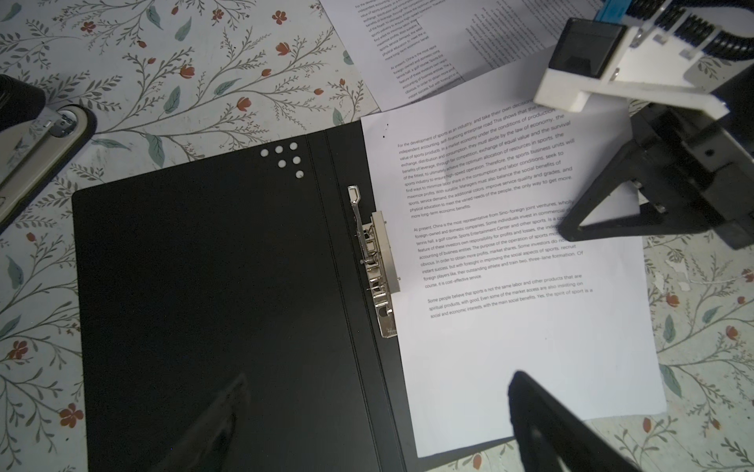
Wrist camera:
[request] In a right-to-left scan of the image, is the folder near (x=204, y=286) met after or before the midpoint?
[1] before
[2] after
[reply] 2
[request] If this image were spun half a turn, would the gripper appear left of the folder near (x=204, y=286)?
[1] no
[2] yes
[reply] 2
